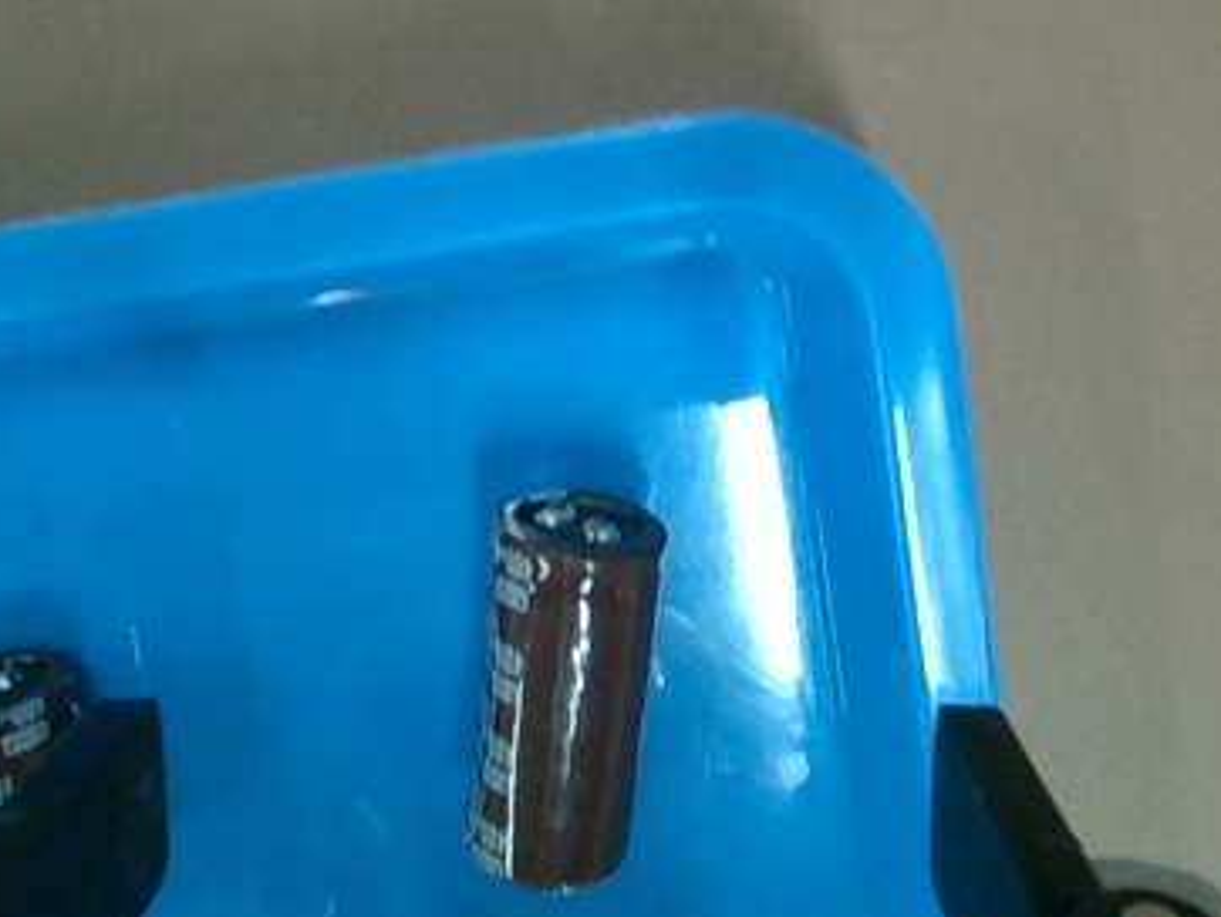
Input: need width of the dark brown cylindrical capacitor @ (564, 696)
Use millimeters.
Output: Approx. 26 millimeters.
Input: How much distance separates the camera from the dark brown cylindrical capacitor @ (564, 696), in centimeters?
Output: Approx. 21.2 centimeters.
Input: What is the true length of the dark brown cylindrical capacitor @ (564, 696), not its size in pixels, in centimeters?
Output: Approx. 6.8 centimeters.
